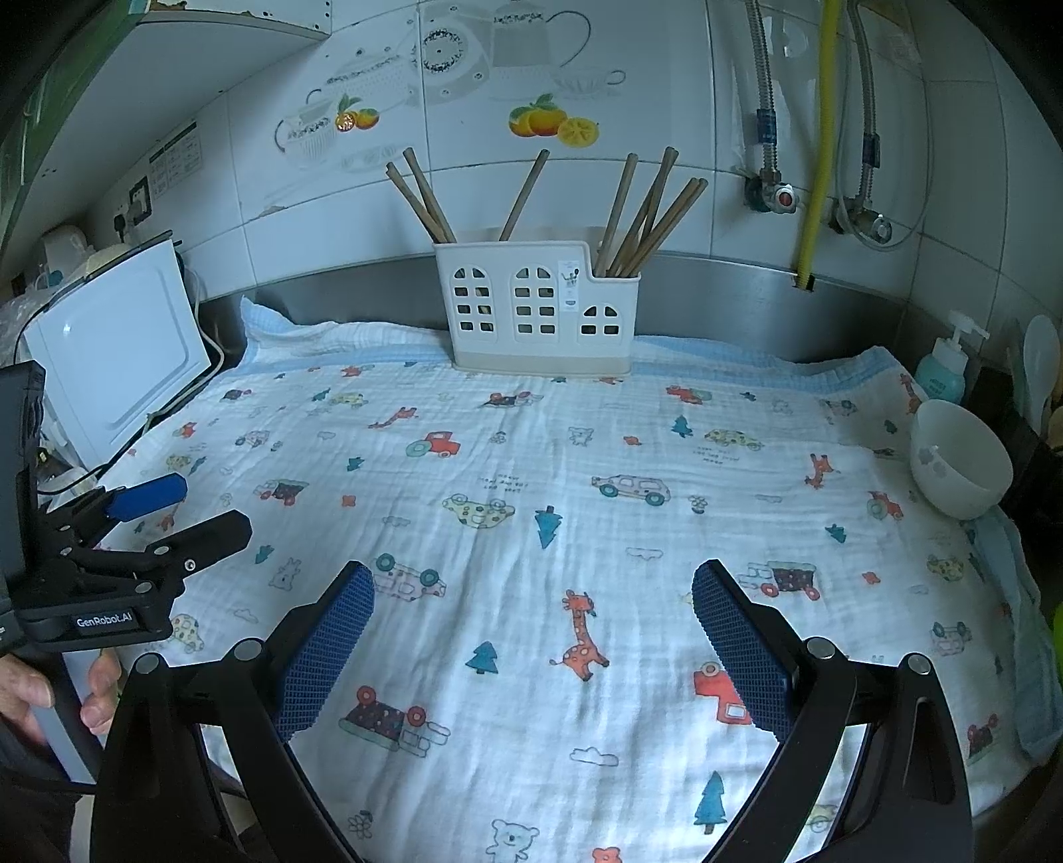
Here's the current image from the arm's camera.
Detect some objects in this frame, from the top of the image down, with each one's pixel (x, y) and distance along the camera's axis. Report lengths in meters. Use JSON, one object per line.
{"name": "metal valve", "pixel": [763, 194], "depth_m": 0.314}
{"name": "wooden chopstick", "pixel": [683, 202], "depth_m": 0.254}
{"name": "white plastic basket", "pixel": [516, 307], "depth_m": 0.374}
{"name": "white cloth", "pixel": [530, 678], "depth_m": 0.183}

